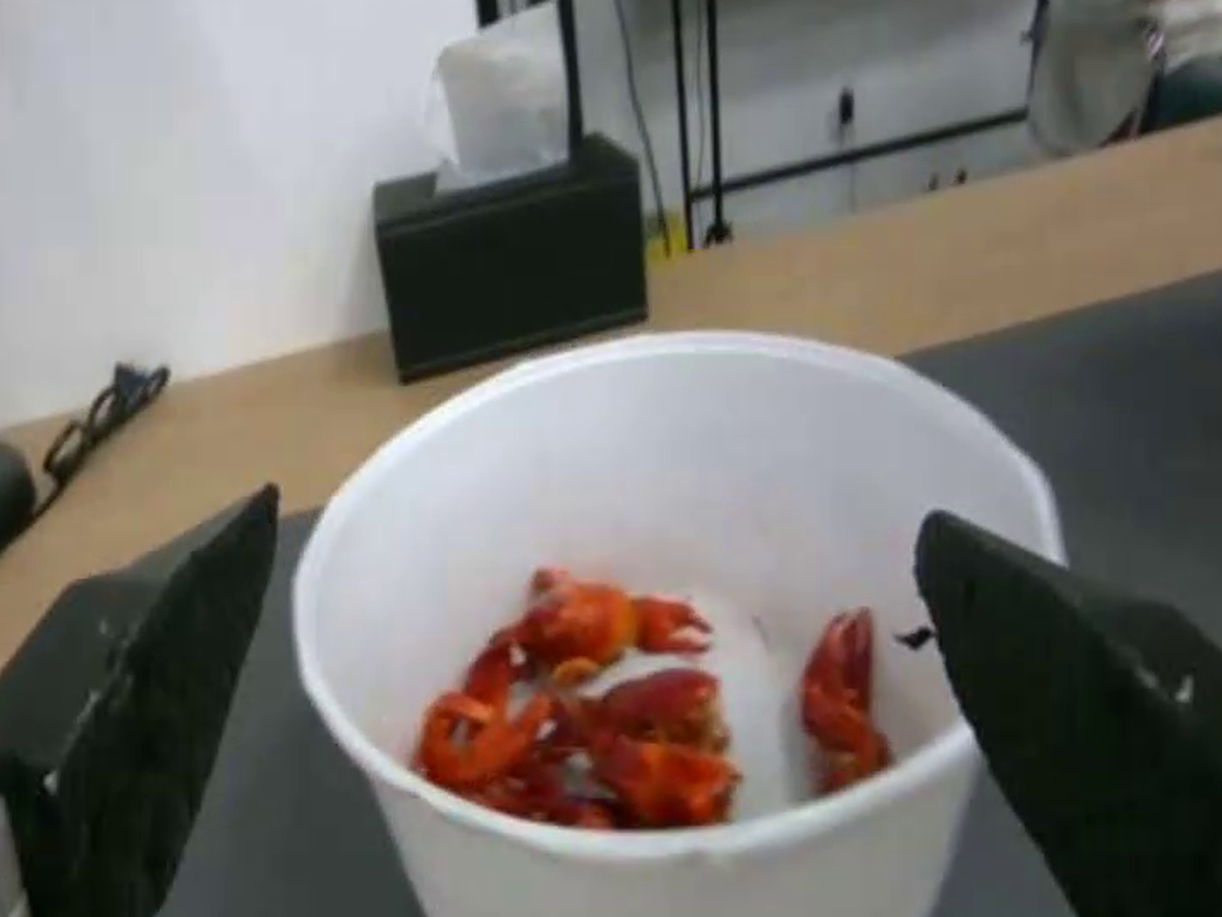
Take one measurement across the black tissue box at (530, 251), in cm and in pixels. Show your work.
True size ≈ 19.6 cm
Opposite edges: (385, 284), (640, 227)
Size in pixels = √((640 − 385)² + (284 − 227)²) = 261 px
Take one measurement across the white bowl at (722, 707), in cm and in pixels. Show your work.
True size ≈ 20.9 cm
Opposite edges: (304, 554), (966, 796)
Size in pixels = √((966 − 304)² + (796 − 554)²) = 705 px
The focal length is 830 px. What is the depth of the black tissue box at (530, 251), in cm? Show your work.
Distance = focal length × true size / size in pixels = 830 × 19.6 / 261 = 62.3 cm
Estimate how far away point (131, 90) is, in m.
0.66
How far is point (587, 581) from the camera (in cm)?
36.9
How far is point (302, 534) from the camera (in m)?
0.51
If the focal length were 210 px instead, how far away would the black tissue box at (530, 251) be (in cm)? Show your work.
Distance = focal length × true size / size in pixels = 210 × 19.6 / 261 = 15.8 cm
